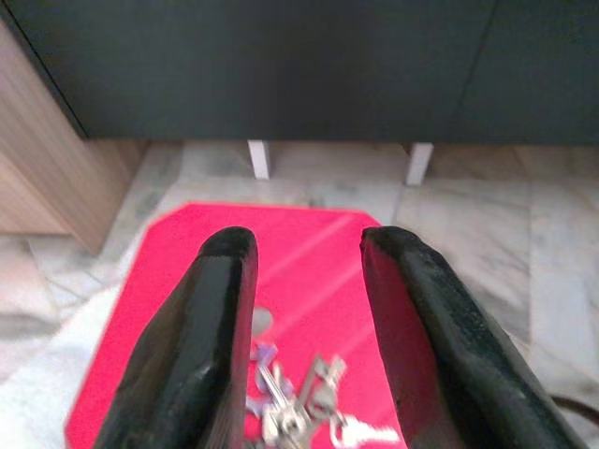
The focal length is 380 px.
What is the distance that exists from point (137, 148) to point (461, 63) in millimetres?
830

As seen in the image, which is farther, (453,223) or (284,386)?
(453,223)

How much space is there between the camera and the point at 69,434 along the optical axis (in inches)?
10.99

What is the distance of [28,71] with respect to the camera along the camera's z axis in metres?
0.678

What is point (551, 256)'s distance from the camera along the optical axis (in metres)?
0.849

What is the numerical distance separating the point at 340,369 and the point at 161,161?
970 mm

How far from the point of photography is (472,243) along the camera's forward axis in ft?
2.878

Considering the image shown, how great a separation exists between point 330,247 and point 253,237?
27.2 centimetres

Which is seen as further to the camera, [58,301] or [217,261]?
[58,301]

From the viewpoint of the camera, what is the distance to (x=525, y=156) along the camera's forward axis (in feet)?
3.344

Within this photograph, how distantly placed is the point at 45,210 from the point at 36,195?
6.3cm

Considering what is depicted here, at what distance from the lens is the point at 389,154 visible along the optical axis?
105.1 centimetres

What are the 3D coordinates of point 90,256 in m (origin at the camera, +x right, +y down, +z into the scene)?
(-0.512, 0.097, 0.913)

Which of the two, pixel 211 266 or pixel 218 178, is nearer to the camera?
pixel 211 266

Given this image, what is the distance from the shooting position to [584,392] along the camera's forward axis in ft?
2.259

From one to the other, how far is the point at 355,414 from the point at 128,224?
85.3 centimetres

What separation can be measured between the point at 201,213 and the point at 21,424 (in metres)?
0.645

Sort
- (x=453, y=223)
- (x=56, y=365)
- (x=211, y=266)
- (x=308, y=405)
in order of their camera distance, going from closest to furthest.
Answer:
(x=211, y=266) → (x=308, y=405) → (x=56, y=365) → (x=453, y=223)

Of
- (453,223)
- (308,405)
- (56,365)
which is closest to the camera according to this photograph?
(308,405)

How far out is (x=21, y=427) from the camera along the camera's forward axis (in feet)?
2.270

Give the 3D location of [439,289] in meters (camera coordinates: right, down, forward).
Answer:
(0.024, 0.012, 0.064)

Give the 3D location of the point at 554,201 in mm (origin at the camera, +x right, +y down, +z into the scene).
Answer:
(640, -39, 929)

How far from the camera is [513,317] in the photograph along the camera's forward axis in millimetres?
777
